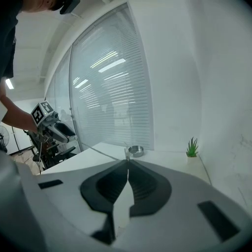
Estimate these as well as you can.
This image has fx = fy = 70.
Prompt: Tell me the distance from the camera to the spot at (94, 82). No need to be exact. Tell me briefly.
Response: Somewhere near 62 cm.

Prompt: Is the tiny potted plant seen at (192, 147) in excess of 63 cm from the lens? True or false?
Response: false

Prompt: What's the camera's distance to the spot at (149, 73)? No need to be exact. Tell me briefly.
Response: About 38 cm.

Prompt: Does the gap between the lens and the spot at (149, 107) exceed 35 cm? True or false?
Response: true

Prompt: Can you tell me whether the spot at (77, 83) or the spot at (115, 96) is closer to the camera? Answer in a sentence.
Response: That would be the spot at (115, 96).

